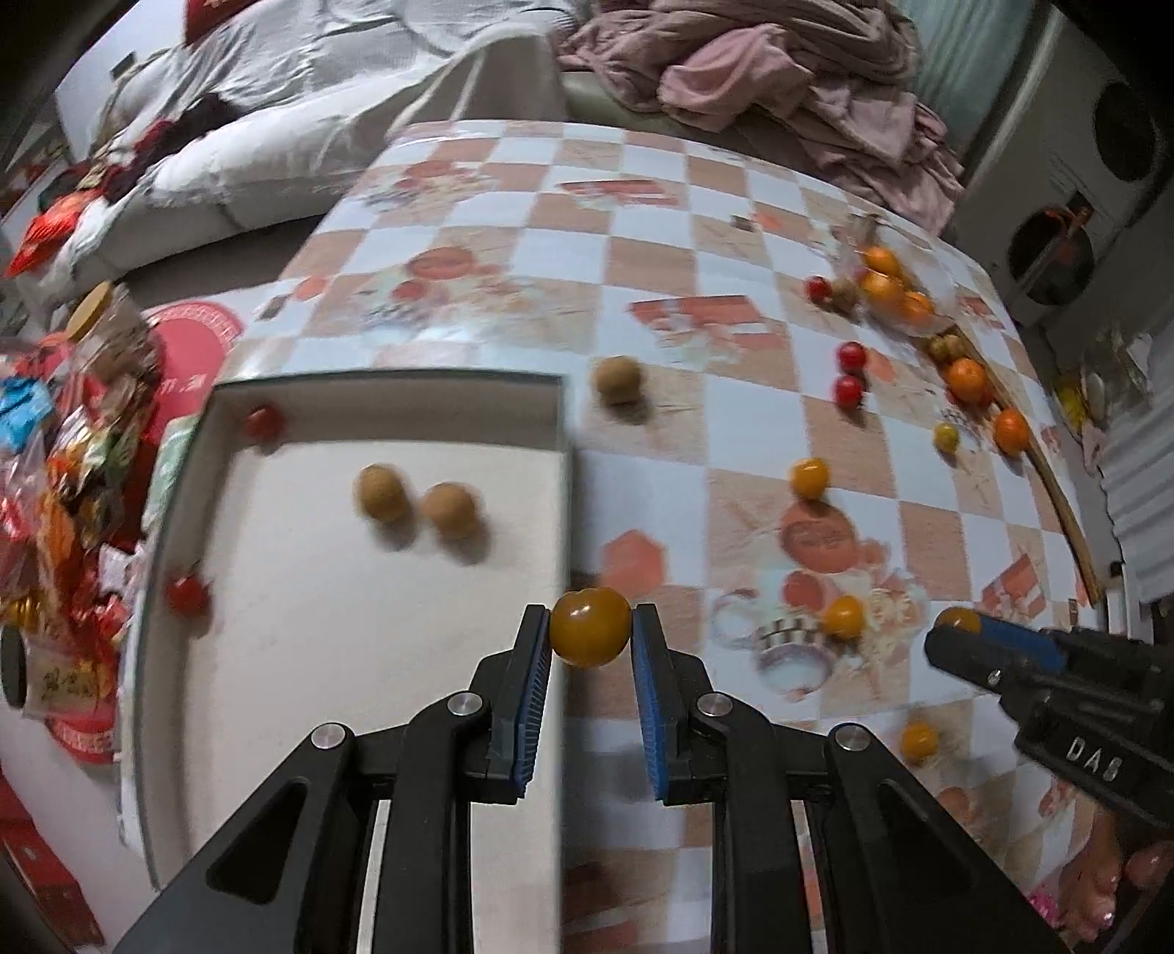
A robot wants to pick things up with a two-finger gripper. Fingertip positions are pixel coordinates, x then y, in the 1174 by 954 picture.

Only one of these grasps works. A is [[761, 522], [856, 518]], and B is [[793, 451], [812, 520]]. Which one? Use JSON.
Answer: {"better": "B", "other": "misses"}

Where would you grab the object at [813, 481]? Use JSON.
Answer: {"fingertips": [[779, 454], [828, 515]]}

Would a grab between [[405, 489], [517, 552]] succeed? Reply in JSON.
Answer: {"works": false, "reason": "blocked"}

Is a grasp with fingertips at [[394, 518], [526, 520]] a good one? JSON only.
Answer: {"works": false, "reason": "blocked"}

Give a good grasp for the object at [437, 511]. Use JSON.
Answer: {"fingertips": [[415, 543], [499, 494]]}

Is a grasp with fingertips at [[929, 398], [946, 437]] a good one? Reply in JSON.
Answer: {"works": false, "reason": "finger_hits_object"}

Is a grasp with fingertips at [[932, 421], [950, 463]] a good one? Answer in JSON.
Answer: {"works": true}

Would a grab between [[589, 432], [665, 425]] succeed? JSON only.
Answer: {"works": false, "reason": "misses"}

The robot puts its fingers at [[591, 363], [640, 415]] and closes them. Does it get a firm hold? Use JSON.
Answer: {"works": true}

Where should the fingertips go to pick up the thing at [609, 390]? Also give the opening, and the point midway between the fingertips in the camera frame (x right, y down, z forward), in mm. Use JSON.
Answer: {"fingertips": [[573, 379], [659, 398]], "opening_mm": 47, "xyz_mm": [14, -61, 239]}

